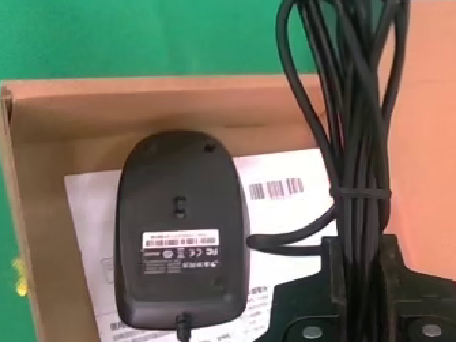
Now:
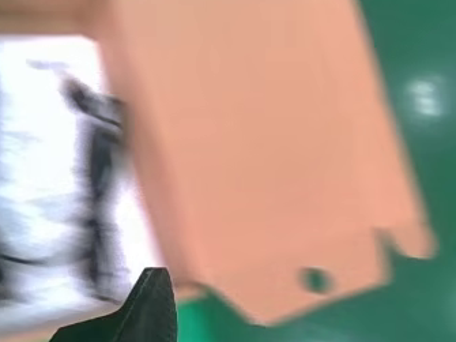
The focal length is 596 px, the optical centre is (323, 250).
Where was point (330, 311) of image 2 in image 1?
out of view
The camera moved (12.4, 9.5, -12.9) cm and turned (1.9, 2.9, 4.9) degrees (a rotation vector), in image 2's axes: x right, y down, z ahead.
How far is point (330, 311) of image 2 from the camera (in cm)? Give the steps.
Match in image 1: out of view, so can't triangulate
Estimated depth ≈ 45.9 cm
